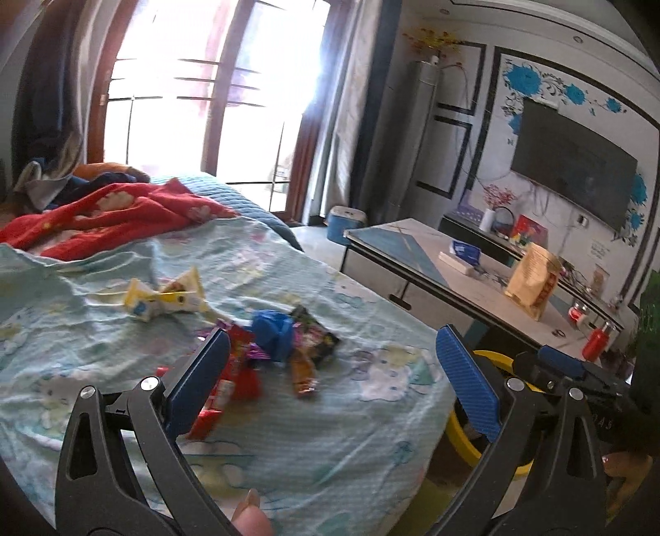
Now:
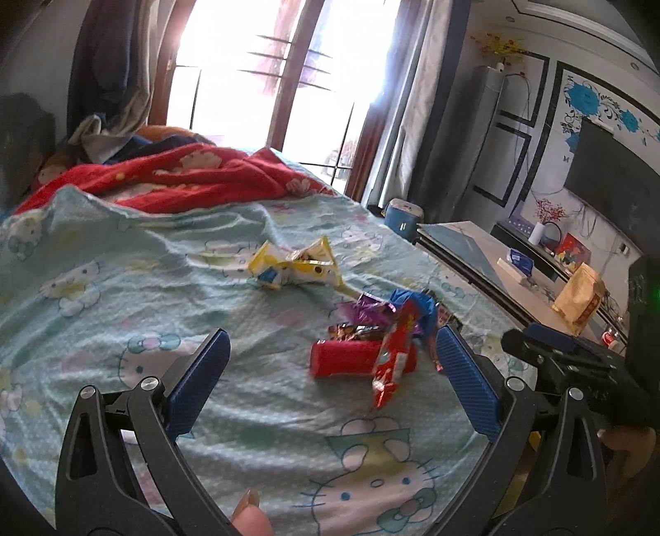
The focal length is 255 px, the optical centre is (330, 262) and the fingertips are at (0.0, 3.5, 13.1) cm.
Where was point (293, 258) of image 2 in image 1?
[162, 290]
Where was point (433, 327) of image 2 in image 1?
[288, 349]
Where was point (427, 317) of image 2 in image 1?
[276, 339]
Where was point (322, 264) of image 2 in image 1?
[186, 293]
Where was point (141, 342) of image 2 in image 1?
[50, 371]
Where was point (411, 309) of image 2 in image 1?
[254, 333]
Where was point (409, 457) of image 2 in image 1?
[246, 483]
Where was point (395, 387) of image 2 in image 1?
[222, 414]
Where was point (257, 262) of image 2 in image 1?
[131, 298]
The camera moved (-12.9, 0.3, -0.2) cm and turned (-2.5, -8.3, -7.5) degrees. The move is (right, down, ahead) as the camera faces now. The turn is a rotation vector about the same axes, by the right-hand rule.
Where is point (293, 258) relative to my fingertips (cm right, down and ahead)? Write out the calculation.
In image 1: (162, 290)
Lens distortion: too large to triangulate
Depth by eye ≈ 29.7 cm
Right of the camera = (x − centre x) × depth ÷ focal length = (293 − 330) × 29.7 ÷ 255 = -4.3 cm
Down from the camera = (y − centre y) × depth ÷ focal length = (258 − 262) × 29.7 ÷ 255 = -0.5 cm
Offset = (right, down, depth) − fingertips = (-4.3, -0.5, 29.7) − (0.0, 3.5, 13.1) = (-4.3, -4.0, 16.6) cm
Between the fingers? no
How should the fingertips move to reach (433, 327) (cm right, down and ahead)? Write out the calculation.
In image 1: (288, 349)
Lens distortion: too large to triangulate
Depth by eye ≈ 25.7 cm
Right of the camera ≈ 11.3 cm
Down from the camera ≈ 7.2 cm
Offset = (right, down, depth) − fingertips = (11.3, 7.2, 25.7) − (0.0, 3.5, 13.1) = (11.3, 3.7, 12.6) cm
Between the fingers? no
